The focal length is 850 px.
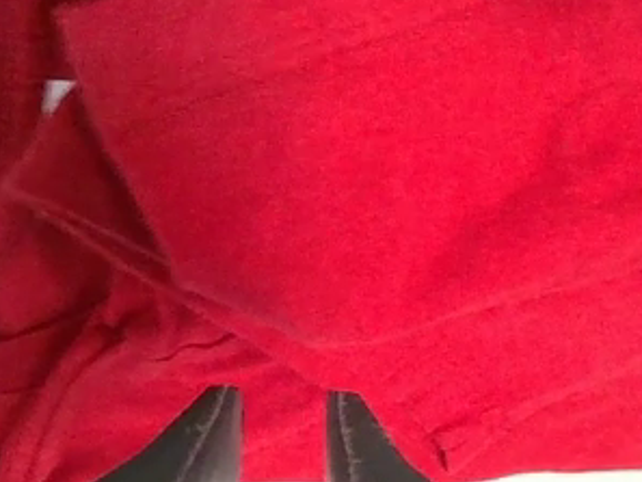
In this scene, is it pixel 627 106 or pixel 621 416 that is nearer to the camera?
pixel 627 106

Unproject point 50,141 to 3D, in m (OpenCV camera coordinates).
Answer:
(-0.062, -0.023, 0.196)

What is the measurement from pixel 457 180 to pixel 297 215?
44 millimetres

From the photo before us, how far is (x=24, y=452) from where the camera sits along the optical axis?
244 millimetres

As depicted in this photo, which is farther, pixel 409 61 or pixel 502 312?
pixel 502 312

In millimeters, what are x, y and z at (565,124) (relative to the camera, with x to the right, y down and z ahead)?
(64, -30, 226)

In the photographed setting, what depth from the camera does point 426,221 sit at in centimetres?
22.8

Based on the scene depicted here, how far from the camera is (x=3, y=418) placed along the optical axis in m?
0.238

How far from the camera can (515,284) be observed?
237 millimetres

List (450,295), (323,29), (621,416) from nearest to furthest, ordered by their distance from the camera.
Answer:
1. (323,29)
2. (450,295)
3. (621,416)

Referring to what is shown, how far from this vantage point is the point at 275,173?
0.211 m

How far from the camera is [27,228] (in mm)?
207

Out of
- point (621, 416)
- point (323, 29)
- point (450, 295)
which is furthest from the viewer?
point (621, 416)

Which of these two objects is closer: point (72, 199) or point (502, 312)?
point (72, 199)

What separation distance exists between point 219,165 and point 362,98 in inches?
1.49

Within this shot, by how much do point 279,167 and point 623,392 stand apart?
0.506 ft

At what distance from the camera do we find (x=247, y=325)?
0.228 m

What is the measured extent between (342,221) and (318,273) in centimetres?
1.5

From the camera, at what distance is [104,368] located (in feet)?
0.769

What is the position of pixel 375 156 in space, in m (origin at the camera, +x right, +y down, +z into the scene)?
(0.014, -0.021, 0.216)

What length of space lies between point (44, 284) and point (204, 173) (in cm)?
5.2

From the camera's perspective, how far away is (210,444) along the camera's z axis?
12.4 centimetres

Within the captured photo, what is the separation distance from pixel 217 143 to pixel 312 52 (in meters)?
0.031
